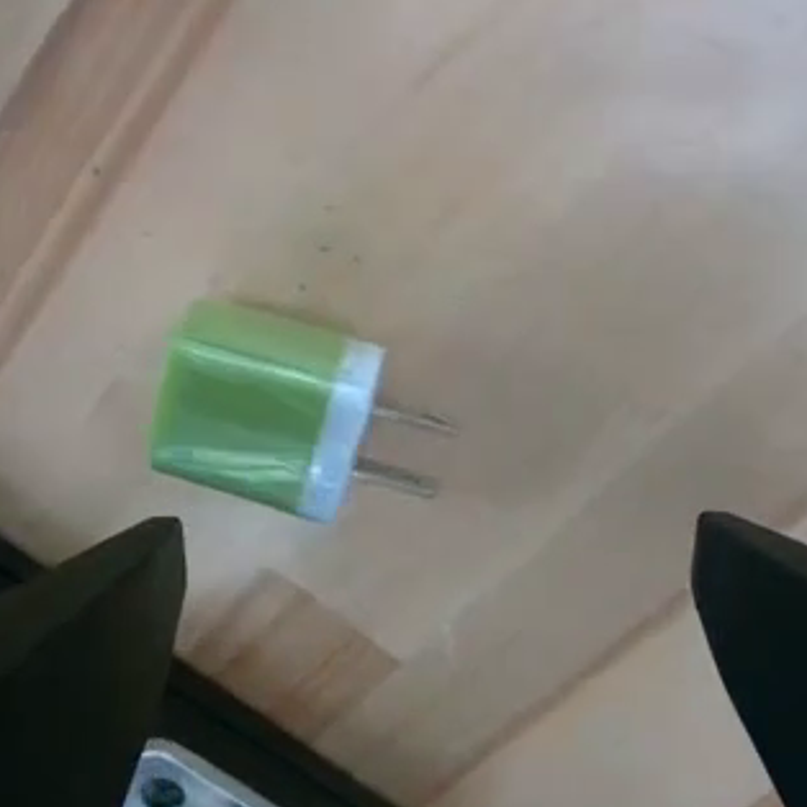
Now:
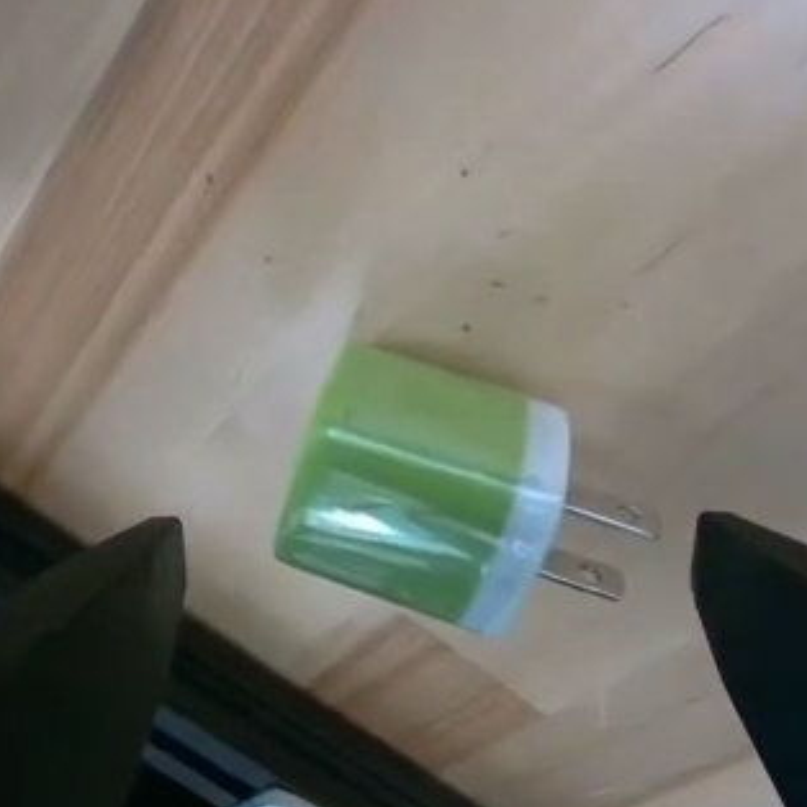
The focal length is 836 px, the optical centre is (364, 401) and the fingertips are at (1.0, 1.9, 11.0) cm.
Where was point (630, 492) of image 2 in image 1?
[435, 407]
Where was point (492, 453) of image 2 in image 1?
[316, 359]
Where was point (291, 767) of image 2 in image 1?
[175, 721]
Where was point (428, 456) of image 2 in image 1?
[264, 360]
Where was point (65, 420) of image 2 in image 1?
out of view
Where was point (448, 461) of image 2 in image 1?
[280, 364]
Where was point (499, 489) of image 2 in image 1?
[320, 386]
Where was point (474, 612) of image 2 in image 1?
[306, 493]
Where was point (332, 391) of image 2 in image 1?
[190, 320]
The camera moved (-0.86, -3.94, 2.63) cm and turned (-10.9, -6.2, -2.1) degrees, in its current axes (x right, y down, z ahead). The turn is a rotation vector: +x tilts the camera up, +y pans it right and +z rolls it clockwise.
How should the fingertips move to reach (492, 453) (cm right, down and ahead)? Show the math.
Same point in image 1: (316, 359)
Lens distortion: small
Without the rotation = (316, 359) rotated by (10.9, 6.2, 2.1) degrees = (411, 196)
Disparity in y = 196 - 453 = -257 px
Pixels from centre = 196 - 401 = -205 px
Depth = (focal length * move down - pixels from centre * move ahead) / disparity = (836 * (-3.94) - (-205) * 2.63) / (-257) = (-3293.84 - (-539.15)) / (-257) = -2754.69 / (-257) = 10.7 cm
Right of the camera = (x - centre x) * depth / focal length = (492 - 364) * 10.7 / 836 = 1.6 cm
Down from the camera = (y - centre y) * depth / focal length = (453 - 401) * 10.7 / 836 = 0.7 cm
Offset = (right, down, depth) - fingertips = (1.6, 0.7, 10.7) - (1.0, 1.9, 11.0) = (0.6, -1.2, -0.3) cm
Between the fingers? maybe
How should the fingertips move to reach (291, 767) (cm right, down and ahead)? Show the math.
Same point in image 1: (175, 721)
Lens distortion: small
Without the rotation = (175, 721) rotated by (10.9, 6.2, 2.1) degrees = (268, 540)
Disparity in y = 540 - 767 = -227 px
Pixels from centre = 540 - 401 = 139 px
Depth = (focal length * move down - pixels from centre * move ahead) / disparity = (836 * (-3.94) - 139 * 2.63) / (-227) = (-3293.84 - 365.57) / (-227) = -3659.41 / (-227) = 16.1 cm
Right of the camera = (x - centre x) * depth / focal length = (291 - 364) * 16.1 / 836 = -1.4 cm
Down from the camera = (y - centre y) * depth / focal length = (767 - 401) * 16.1 / 836 = 7.0 cm
Offset = (right, down, depth) - fingertips = (-1.4, 7.0, 16.1) - (1.0, 1.9, 11.0) = (-2.4, 5.1, 5.1) cm
Between the fingers? no
